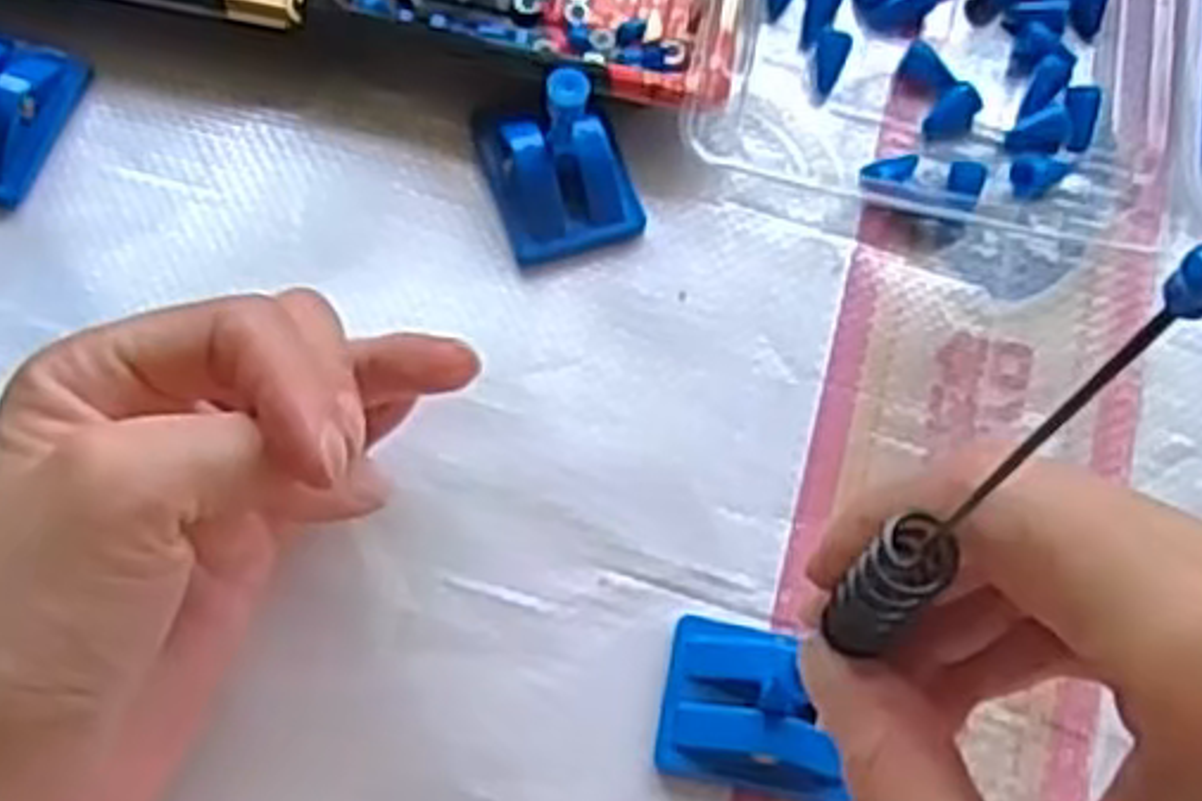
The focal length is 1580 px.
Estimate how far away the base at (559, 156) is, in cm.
38.1
